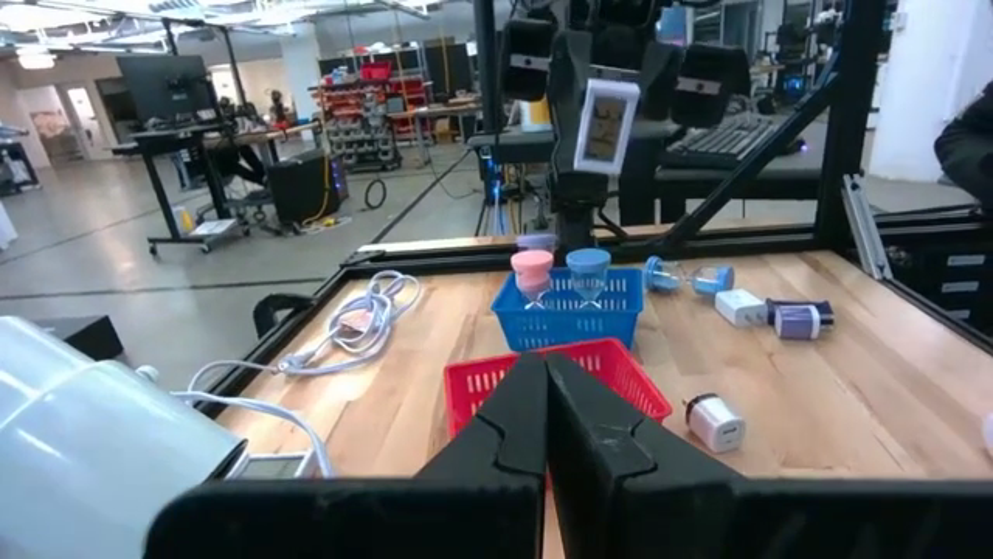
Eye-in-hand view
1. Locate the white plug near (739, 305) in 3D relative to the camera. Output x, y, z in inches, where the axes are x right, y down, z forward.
(10.1, 0.9, 21.2)
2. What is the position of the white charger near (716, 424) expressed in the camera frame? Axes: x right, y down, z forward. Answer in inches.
(6.2, 4.1, 14.4)
